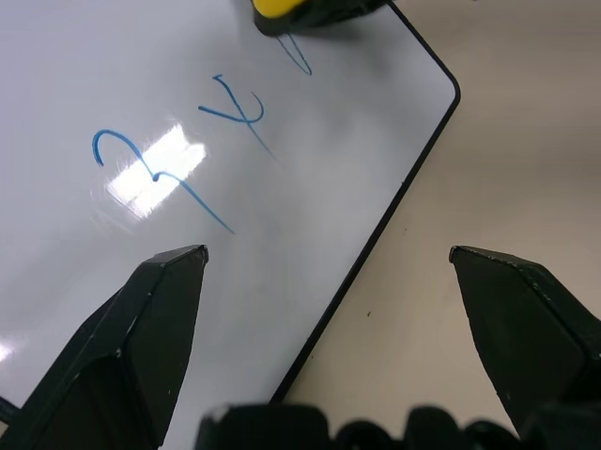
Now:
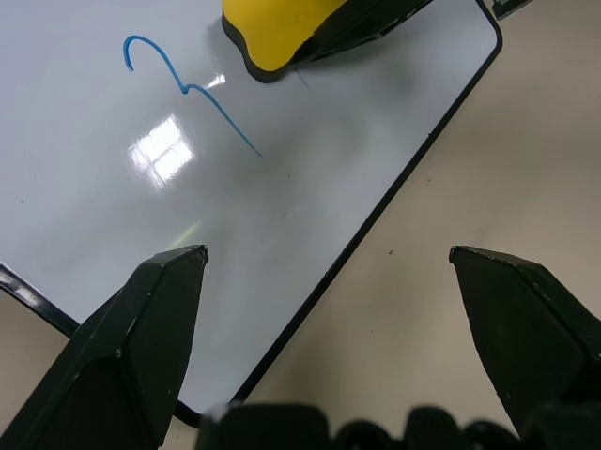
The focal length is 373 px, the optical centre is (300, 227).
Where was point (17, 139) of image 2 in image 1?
out of view
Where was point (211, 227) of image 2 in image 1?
hidden
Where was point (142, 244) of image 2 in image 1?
hidden
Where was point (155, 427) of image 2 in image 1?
on the gripper
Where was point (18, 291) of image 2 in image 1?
out of view
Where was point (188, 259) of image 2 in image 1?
on the gripper
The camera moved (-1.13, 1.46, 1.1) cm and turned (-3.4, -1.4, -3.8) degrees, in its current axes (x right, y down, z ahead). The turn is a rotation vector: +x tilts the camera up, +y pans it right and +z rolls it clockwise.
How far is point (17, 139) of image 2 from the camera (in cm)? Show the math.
Same point in image 1: out of view, so can't triangulate
Depth: about 12.5 cm
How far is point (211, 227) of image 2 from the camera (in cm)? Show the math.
Same point in image 1: hidden, so can't triangulate
Depth: about 14.9 cm
